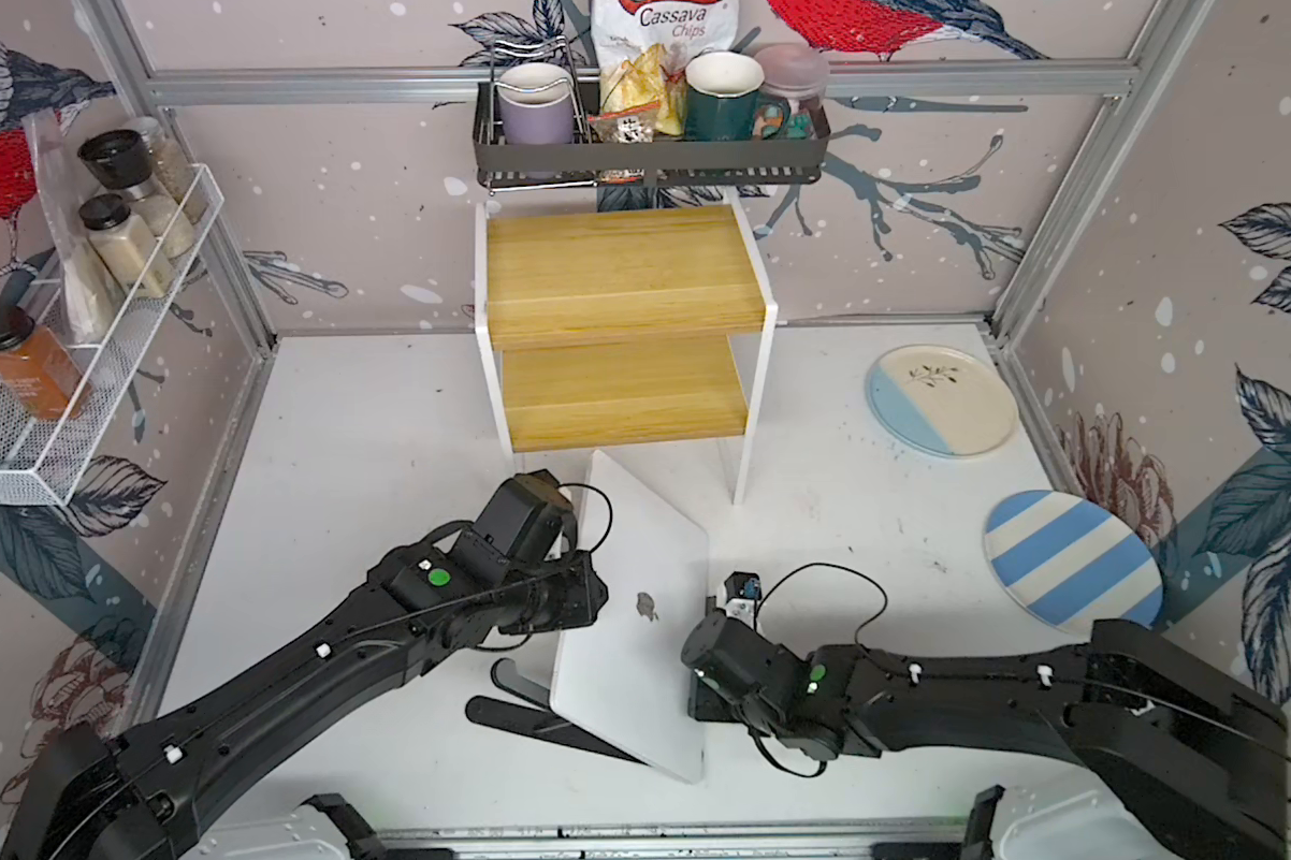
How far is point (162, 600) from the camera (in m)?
0.997
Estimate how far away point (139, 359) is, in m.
0.772
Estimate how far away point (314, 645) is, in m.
0.499
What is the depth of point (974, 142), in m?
1.065
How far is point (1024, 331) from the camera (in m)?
1.243
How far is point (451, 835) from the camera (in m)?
0.794
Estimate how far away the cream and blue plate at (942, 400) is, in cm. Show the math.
Edges: (869, 400), (1015, 400)
Physical size ≈ 22.5 cm
Apparent size = 1015 − 869 = 146 px
Focal length ≈ 780 px
Distance from the camera = focal length × physical size ÷ apparent size = 780 × 22.5 ÷ 146 = 120.2 cm
